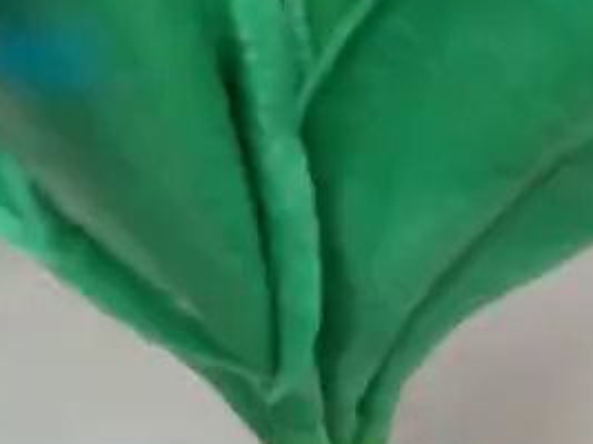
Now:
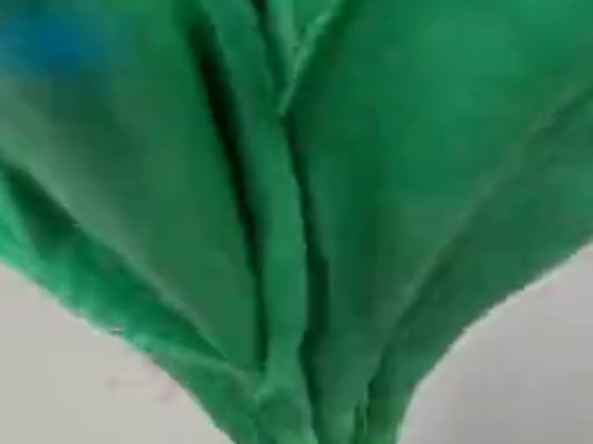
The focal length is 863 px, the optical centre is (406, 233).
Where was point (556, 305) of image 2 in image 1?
[567, 335]
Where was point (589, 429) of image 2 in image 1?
[556, 424]
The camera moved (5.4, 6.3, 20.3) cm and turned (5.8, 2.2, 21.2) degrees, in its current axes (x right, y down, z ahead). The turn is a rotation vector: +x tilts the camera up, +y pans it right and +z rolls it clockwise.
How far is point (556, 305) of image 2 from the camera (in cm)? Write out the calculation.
Same point in image 1: (567, 335)
Lens distortion: small
Corrected for the turn = (567, 335) rotated by (-5.8, -2.2, -21.2) degrees = (578, 362)
Shift in y = 362 - 305 = 57 px
Pixels from centre = 362 - 233 = 129 px
Depth = (focal length * move down - pixels from centre * move ahead) / shift = (863 * 6.3 - 129 * 20.3) / 57 = (5436.9 - 2618.7) / 57 = 2818.2 / 57 = 49.4 cm
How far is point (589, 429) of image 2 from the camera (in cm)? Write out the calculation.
Same point in image 1: (556, 424)
Lens distortion: small
Corrected for the turn = (556, 424) rotated by (-5.8, -2.2, -21.2) degrees = (602, 451)
Shift in y = 451 - 429 = 22 px
Pixels from centre = 451 - 233 = 218 px
Depth = (focal length * move down - pixels from centre * move ahead) / shift = (863 * 6.3 - 218 * 20.3) / 22 = (5436.9 - 4425.4) / 22 = 1011.5 / 22 = 46.0 cm
